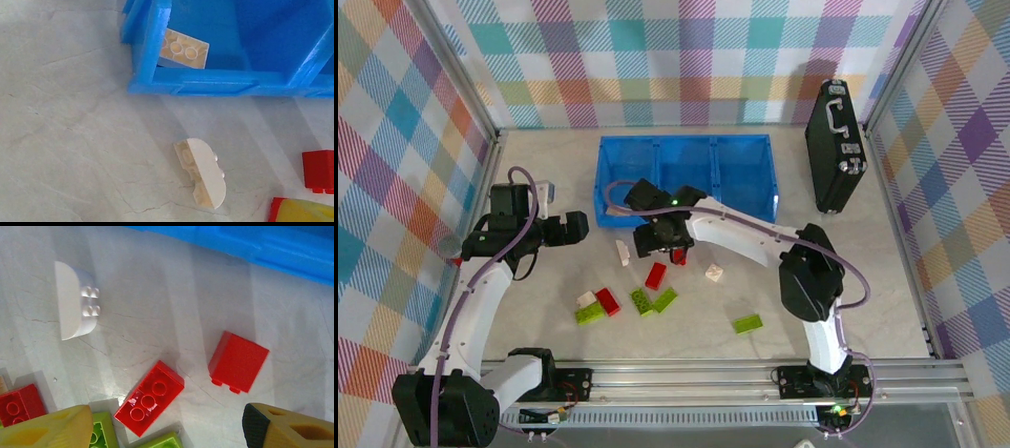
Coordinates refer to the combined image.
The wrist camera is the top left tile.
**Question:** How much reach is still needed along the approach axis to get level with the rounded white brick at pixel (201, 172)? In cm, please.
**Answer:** 13.6 centimetres

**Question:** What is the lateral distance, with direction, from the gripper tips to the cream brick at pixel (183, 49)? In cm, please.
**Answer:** 5.7 centimetres right

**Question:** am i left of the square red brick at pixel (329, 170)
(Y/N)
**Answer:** Y

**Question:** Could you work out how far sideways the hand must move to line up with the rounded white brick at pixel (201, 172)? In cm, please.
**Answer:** 6.6 centimetres right

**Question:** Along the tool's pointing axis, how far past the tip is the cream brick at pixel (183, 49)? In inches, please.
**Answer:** 8.4 inches

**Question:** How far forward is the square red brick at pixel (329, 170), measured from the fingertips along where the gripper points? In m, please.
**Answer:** 0.162 metres

